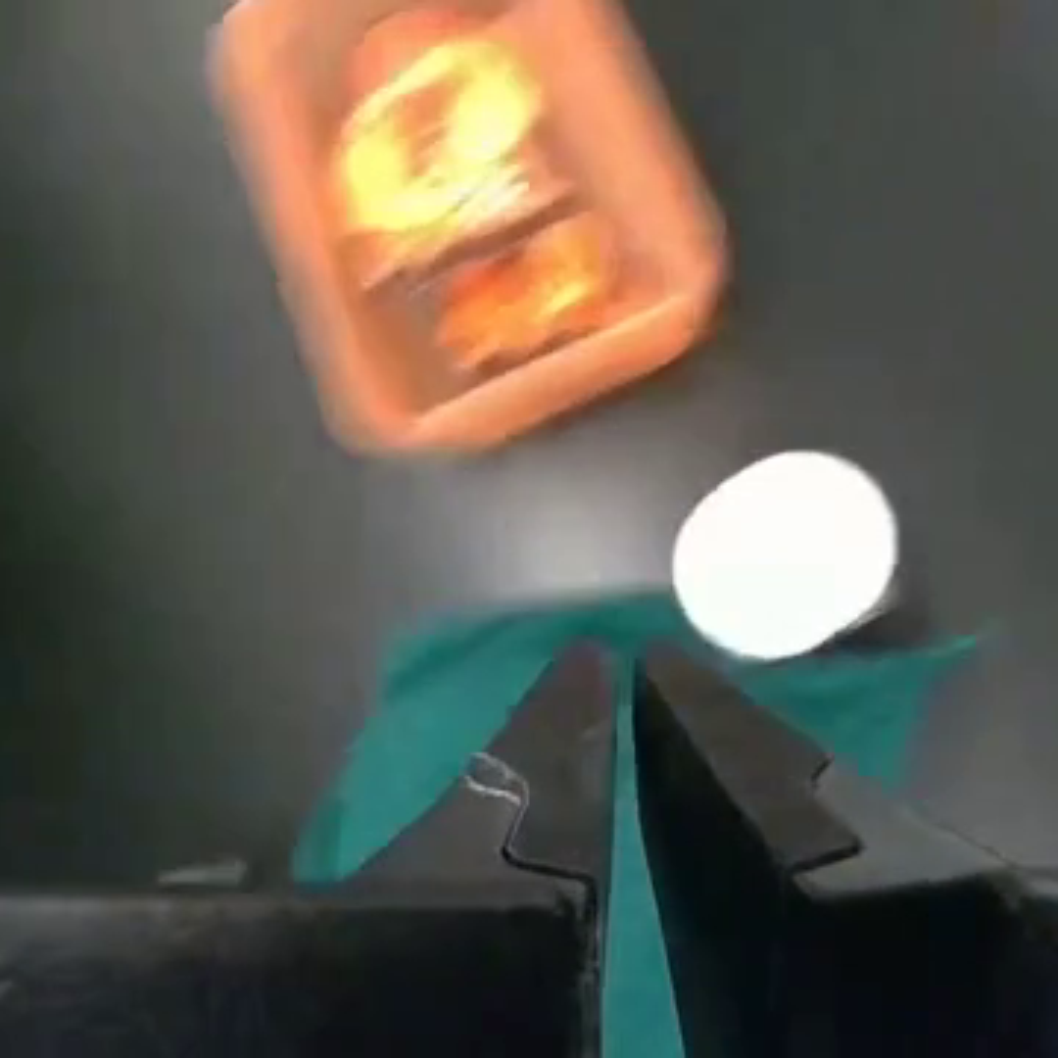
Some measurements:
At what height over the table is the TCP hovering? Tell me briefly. I'd estimate 0.235 meters.
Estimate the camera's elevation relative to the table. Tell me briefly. The camera is at 0.345 meters.
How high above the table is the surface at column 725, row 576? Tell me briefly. Its height is 0.107 meters.
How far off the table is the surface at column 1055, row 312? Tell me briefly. Its height is 0.000 meters.
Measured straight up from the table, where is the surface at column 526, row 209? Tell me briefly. It's 0.039 meters up.
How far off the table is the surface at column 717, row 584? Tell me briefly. Its height is 0.107 meters.
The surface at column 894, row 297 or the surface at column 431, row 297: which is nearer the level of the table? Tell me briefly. It's the surface at column 894, row 297.
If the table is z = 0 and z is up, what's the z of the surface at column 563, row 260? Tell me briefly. Its height is 0.033 meters.
